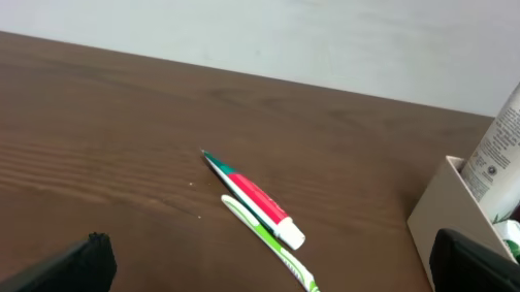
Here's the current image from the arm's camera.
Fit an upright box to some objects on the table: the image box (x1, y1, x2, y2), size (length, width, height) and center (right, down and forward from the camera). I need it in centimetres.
- red toothpaste tube: [203, 151, 305, 250]; [12.6, 1.8, 2.1]; [-1.0, 5.6, 33.3] cm

